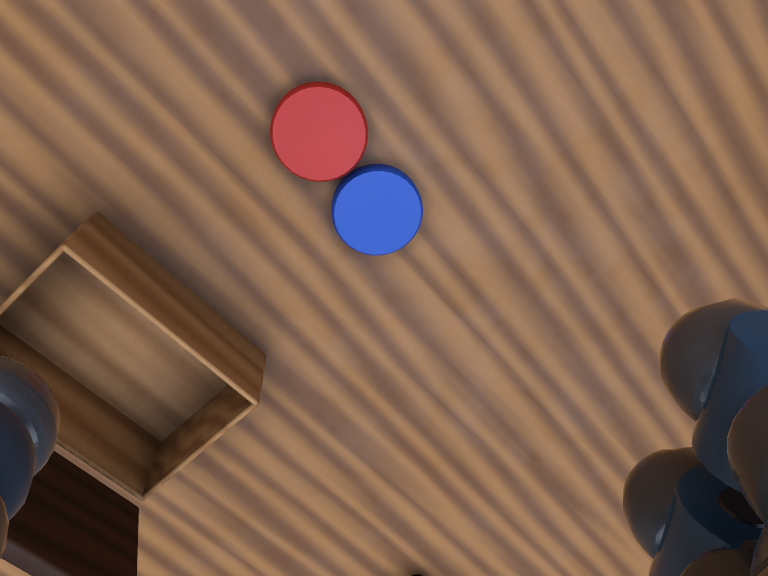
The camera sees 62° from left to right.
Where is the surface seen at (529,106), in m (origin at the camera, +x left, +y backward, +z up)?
(-0.074, -0.326, 0.092)

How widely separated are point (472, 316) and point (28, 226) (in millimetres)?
243

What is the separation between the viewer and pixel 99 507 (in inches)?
12.14

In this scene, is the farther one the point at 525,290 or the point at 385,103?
the point at 525,290

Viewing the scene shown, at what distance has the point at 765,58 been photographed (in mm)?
326

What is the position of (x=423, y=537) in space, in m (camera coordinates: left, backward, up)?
(-0.027, -0.441, -0.172)

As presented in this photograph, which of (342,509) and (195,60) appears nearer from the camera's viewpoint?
(195,60)

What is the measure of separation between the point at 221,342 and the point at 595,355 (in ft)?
0.729

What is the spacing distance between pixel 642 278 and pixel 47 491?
1.073ft

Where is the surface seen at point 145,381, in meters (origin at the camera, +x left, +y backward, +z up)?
(0.137, -0.368, -0.054)

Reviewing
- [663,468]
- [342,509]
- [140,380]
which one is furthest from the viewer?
[342,509]

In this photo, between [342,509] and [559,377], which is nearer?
[559,377]

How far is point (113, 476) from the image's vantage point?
0.338 metres

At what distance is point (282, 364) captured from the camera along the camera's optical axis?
1.230ft

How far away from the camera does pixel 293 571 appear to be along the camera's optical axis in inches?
17.46

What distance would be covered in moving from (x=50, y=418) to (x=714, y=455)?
0.103m

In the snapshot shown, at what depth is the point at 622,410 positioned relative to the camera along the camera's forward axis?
41.1 cm

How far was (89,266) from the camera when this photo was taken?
28.8 centimetres

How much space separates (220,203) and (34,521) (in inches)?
6.55

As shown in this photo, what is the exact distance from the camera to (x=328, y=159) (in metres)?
0.318

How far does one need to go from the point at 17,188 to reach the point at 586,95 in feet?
0.952

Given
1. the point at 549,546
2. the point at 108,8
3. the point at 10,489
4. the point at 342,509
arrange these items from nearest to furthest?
the point at 10,489, the point at 108,8, the point at 342,509, the point at 549,546

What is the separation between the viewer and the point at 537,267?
0.363 metres
